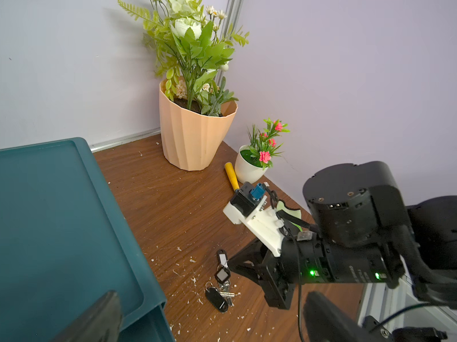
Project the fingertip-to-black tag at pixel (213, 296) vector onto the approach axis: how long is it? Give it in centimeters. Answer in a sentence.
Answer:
Moving straight along its axis, the tool tip reaches the level of the black tag at pixel (213, 296) after 17.5 cm.
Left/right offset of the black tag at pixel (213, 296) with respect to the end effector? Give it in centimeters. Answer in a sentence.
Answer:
I need to move sideways to line up with the black tag at pixel (213, 296), and the move is 0.5 cm right.
